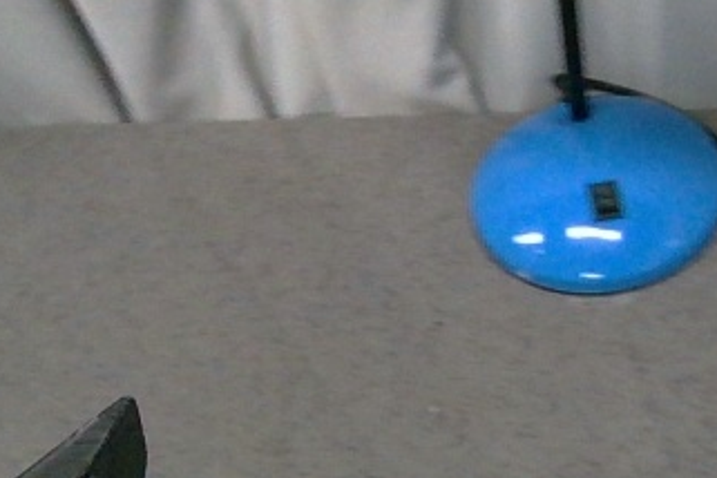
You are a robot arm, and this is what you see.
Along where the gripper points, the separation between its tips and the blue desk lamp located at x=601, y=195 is thirty-two centimetres.
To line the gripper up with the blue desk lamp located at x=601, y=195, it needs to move eight centimetres to the right.
